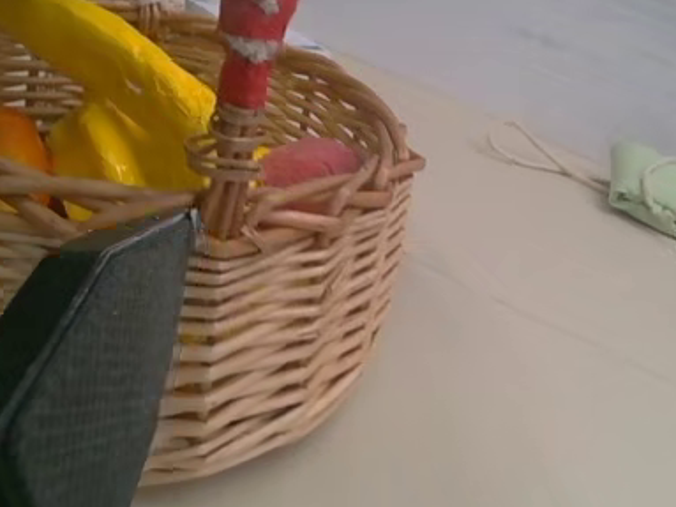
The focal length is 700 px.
<question>Depth order question: does the surface at 235,25 come after the surface at 283,306 going away from the camera? Reply YES or NO.</question>
<answer>NO</answer>
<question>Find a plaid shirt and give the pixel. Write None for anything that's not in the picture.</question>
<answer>None</answer>
<question>Locate the basket and estimate the distance from the camera (cm). Write None for anything that's not in the picture.</question>
<answer>276,310, 20.0 cm</answer>
